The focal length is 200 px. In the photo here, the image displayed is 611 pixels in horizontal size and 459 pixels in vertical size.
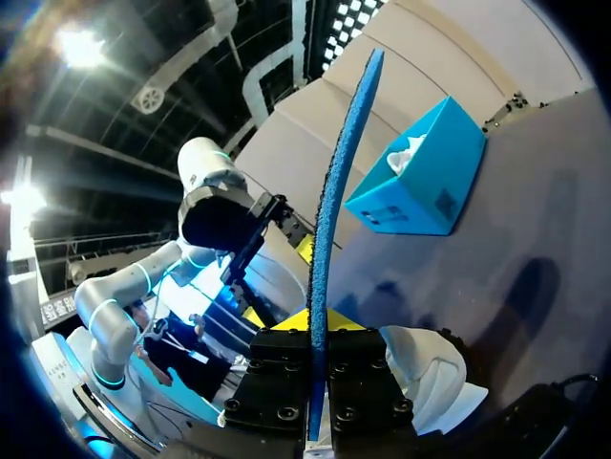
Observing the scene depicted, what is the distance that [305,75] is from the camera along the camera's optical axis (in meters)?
4.625

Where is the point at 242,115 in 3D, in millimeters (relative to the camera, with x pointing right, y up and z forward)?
(-2250, 3537, 4861)

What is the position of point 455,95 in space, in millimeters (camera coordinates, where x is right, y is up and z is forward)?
(1524, 1564, 1437)

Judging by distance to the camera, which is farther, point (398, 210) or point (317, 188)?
point (317, 188)

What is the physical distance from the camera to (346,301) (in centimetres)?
50.2

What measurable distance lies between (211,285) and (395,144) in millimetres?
1768

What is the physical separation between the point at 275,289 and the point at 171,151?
464.8 cm

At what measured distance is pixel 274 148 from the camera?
173.1 cm

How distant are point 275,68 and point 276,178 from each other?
4.689m

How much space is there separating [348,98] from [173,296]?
2.674 m

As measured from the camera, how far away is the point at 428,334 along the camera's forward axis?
0.404 feet

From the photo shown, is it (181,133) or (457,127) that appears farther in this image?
(181,133)

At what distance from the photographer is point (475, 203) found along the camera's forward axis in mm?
276

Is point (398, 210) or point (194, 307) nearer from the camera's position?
point (398, 210)

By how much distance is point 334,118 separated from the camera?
172.9 centimetres

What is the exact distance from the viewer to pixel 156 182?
3.814 metres

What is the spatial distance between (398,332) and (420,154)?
286 mm

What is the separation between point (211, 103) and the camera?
12.205 ft

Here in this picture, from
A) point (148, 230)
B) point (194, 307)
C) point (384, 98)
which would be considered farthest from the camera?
point (148, 230)

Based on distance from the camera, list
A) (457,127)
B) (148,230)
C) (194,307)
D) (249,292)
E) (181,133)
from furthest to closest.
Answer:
(148,230) → (181,133) → (194,307) → (457,127) → (249,292)

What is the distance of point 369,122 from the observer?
1.824 metres

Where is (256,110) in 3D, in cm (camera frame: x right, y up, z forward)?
(-187.7, 371.9, 495.5)

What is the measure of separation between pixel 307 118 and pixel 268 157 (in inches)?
20.77
